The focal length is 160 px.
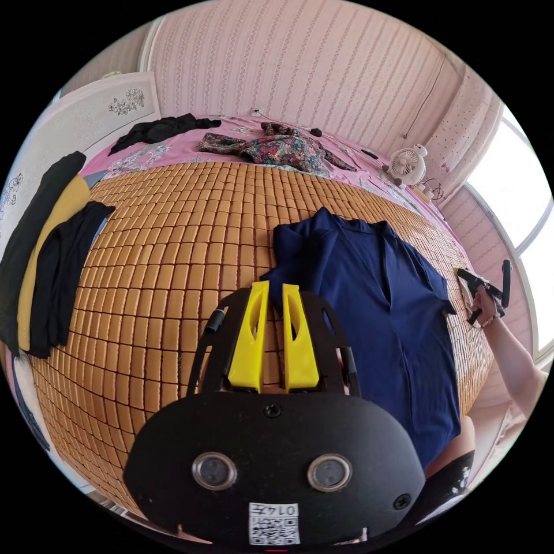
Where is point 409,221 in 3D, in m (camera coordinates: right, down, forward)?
(0.458, -0.214, 0.443)

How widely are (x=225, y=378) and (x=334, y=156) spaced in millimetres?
792

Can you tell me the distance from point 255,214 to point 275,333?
0.654 feet

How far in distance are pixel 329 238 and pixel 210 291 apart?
0.174 meters

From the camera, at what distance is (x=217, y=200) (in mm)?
266

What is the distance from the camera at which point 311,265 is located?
0.210 m

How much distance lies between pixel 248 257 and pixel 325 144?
86.7 centimetres

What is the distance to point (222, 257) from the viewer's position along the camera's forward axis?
0.692 feet

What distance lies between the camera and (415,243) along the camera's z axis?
0.377 meters

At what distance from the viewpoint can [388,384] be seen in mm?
173

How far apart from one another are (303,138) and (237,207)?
0.427 metres

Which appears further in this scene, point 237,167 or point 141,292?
point 237,167

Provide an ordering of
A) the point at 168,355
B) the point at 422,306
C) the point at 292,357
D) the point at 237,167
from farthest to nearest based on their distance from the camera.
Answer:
the point at 237,167, the point at 422,306, the point at 168,355, the point at 292,357

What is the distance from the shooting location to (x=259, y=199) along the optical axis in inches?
11.49

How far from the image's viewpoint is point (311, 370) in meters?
0.064

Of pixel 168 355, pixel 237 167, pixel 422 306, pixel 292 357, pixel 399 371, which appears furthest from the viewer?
pixel 237 167

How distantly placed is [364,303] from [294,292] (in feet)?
0.561

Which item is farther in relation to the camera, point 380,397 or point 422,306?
point 422,306

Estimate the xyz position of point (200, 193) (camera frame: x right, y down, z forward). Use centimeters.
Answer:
(-15.5, -17.4, 26.8)

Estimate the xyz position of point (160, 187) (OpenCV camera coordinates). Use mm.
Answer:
(-259, -207, 260)

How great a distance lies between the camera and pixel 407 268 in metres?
0.303

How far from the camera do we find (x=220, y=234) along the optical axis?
0.226m
